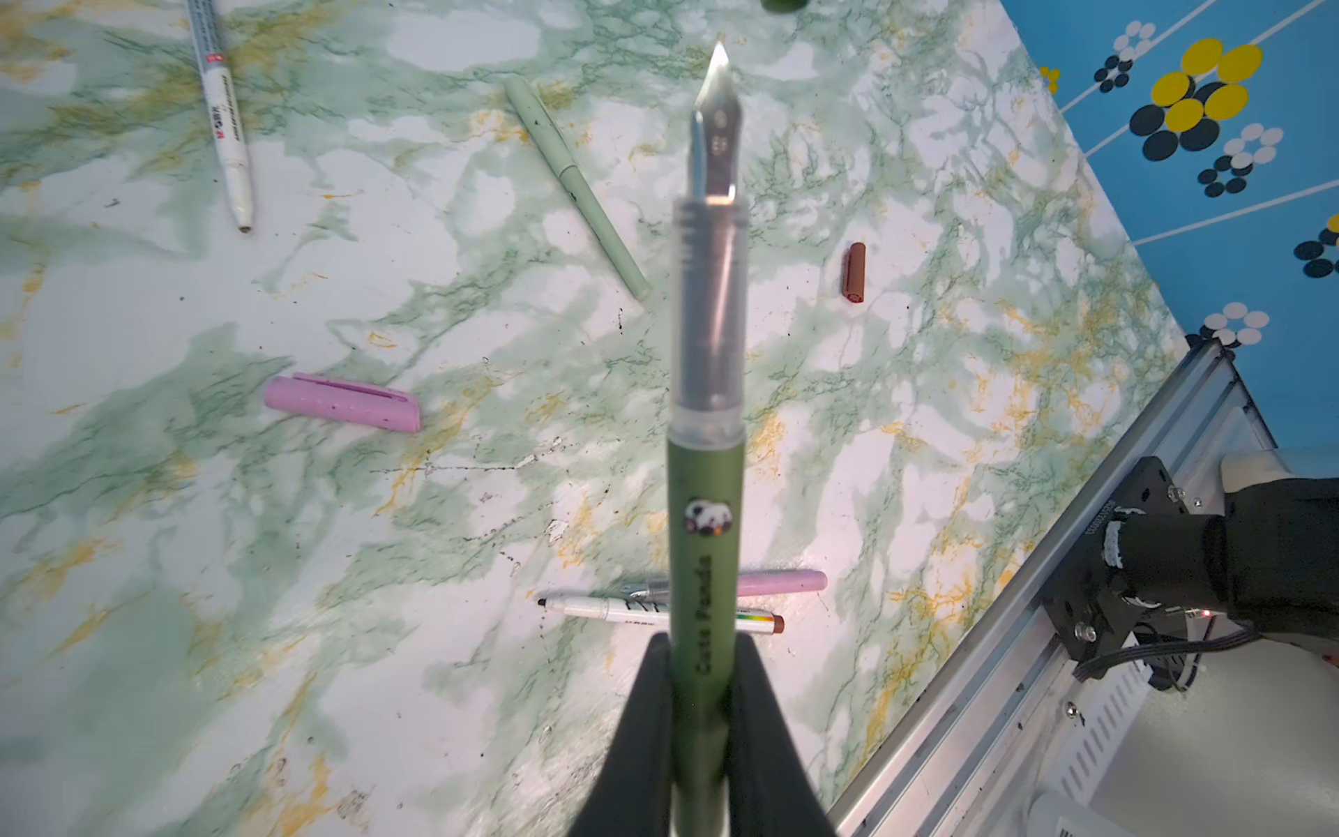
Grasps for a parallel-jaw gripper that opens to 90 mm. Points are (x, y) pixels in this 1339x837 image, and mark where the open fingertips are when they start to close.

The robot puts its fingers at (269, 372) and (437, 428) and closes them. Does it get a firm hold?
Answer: Yes

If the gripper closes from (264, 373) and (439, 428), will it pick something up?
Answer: Yes

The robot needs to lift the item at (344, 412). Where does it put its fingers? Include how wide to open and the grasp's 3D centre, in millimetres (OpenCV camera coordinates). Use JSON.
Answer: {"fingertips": [[269, 372], [433, 437]], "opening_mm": 69, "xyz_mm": [-156, 8, 212]}

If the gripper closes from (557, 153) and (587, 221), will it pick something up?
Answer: No

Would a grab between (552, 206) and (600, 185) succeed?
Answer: Yes

